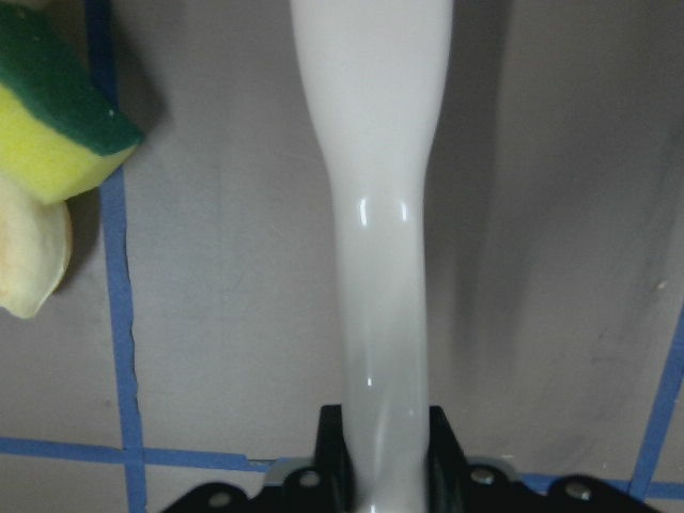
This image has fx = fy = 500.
**Question:** Tell me the distance from the viewpoint to the sponge at pixel (55,118). I need it in mm.
**Answer:** roughly 161 mm

**Question:** Pixel (348,179) is how far from the camera? I need it in mm.
**Answer:** roughly 118 mm

**Question:** Of pixel (401,258) and pixel (195,131), which one is farther from the camera?
**Answer:** pixel (195,131)

**Question:** What's the z-distance of pixel (581,354) from the camera? I need it in mm.
**Answer:** roughly 216 mm

**Question:** I need to know: is pixel (48,214) nearer the camera than pixel (408,36) is?
**Answer:** no

**Question:** Find the distance between pixel (286,66) and the camera. I need it in mm.
**Answer:** roughly 182 mm

